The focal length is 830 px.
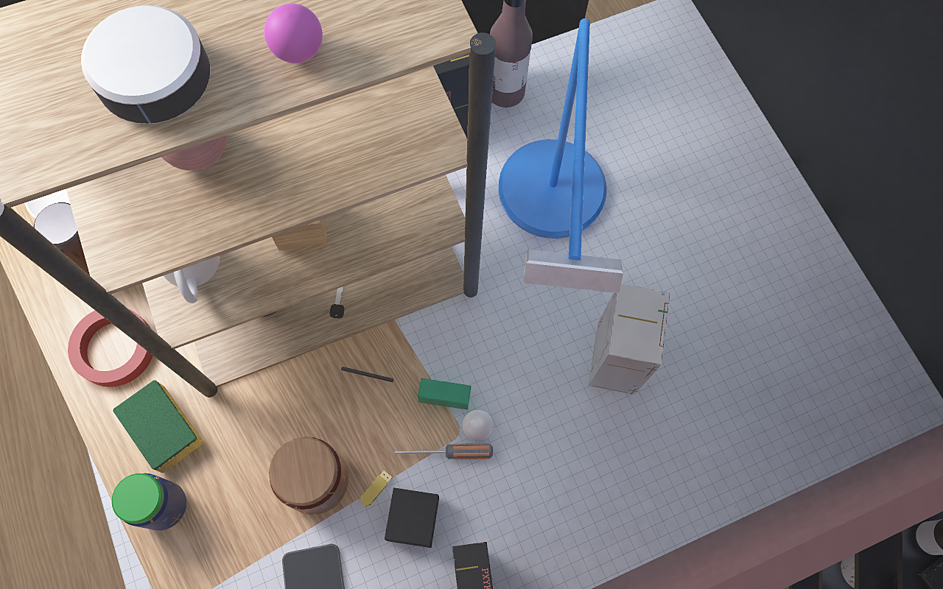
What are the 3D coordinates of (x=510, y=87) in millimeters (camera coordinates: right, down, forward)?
(58, -308, 1226)

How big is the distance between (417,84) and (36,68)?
35.4cm

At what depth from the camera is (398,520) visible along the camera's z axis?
1.024m

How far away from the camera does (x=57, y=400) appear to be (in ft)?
6.595

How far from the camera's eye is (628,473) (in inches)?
42.94

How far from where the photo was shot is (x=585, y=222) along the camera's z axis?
1193 mm

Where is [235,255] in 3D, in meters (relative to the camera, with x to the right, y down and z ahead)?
(-0.280, -0.046, 0.978)

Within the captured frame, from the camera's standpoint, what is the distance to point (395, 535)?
3.339 feet

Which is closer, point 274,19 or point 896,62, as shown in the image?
point 274,19

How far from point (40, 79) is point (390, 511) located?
24.88 inches

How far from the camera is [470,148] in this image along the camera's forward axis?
0.782m

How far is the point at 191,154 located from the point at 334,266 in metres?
0.254

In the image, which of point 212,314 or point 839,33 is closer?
point 212,314

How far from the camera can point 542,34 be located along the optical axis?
182.0cm

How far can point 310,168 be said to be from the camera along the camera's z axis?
0.812 meters

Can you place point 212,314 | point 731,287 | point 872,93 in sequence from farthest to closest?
point 731,287
point 872,93
point 212,314

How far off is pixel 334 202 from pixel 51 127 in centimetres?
26.2
